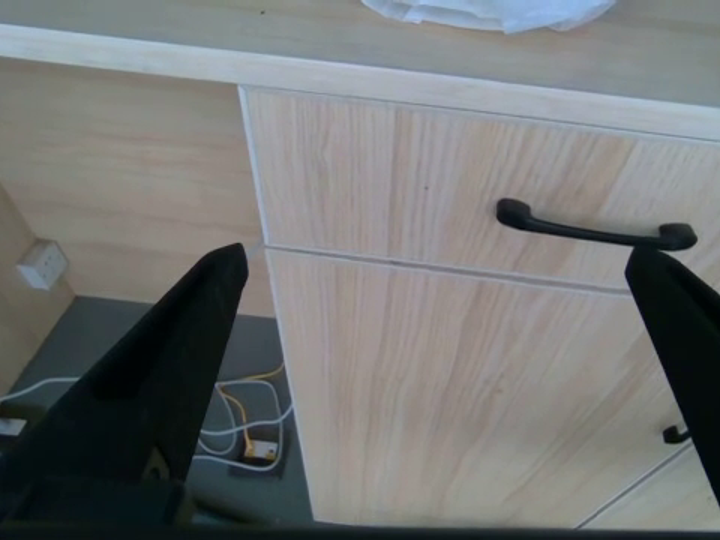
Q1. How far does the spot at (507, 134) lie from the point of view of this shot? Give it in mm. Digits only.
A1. 292

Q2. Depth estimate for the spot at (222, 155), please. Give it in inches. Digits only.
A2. 38.3

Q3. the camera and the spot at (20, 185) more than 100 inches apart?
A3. No.

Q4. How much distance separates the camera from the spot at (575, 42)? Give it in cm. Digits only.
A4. 28.8

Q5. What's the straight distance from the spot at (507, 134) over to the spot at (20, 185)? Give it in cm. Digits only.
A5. 115.1

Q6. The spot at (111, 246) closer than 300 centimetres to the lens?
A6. Yes.

